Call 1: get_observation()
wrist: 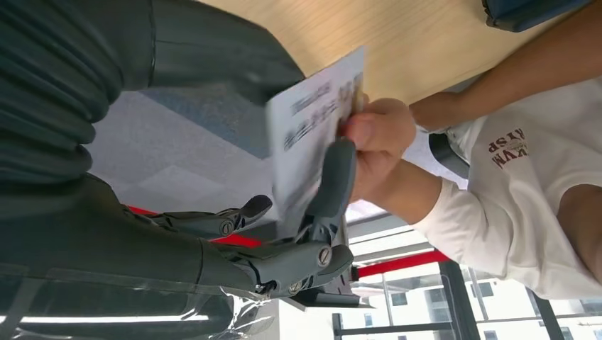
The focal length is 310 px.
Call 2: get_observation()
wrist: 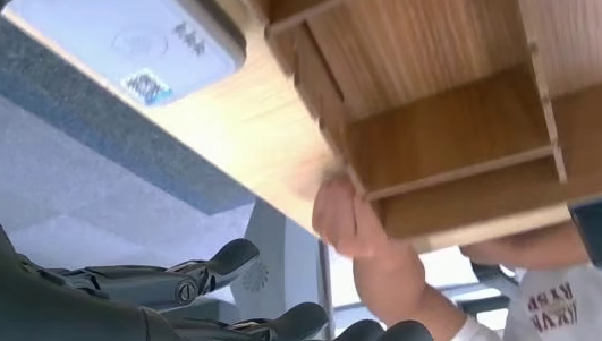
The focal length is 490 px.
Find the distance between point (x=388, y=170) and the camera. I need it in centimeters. 27.6 cm
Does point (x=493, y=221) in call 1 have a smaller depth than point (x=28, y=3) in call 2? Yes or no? no
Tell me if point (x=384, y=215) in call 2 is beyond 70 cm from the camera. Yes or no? no
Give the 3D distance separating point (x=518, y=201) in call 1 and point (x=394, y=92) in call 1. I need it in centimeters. 29.0 cm
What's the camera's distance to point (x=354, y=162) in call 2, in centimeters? 28.0 cm
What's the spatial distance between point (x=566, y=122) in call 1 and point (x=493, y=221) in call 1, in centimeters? 23.1 cm
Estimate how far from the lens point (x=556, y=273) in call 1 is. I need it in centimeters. 48.7 cm
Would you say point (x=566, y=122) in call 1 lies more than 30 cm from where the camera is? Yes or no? yes
